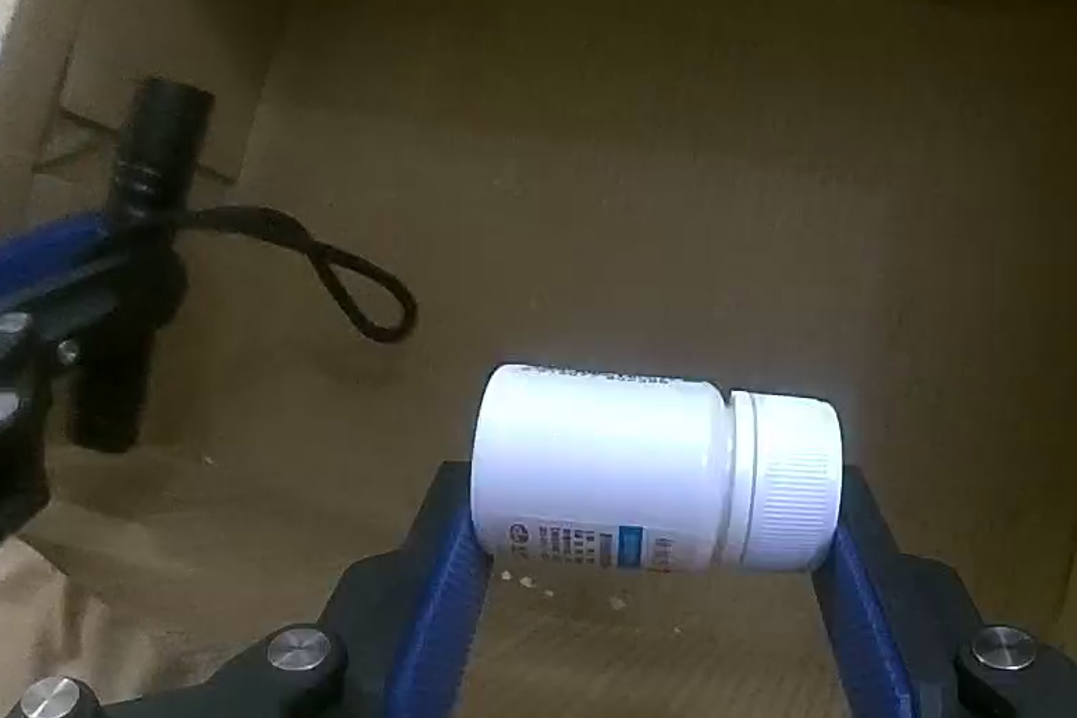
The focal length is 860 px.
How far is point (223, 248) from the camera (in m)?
0.266
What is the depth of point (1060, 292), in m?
0.192
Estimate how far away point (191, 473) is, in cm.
23.1
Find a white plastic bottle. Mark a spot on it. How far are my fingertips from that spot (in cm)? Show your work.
Where the fingertips would meet: pixel (662, 507), depth ≈ 12.9 cm
White plastic bottle: pixel (647, 469), depth ≈ 9.9 cm
Forward = object depth − fingertip depth = 9.9 − 12.9 = -3.0 cm
Right of the fingertips ≈ -0.2 cm
Down from the fingertips ≈ -1.3 cm
Distance = √(forward² + right² + down²) = √((-3.0)² + (-0.2)² + (-1.3)²) = 3.3 cm
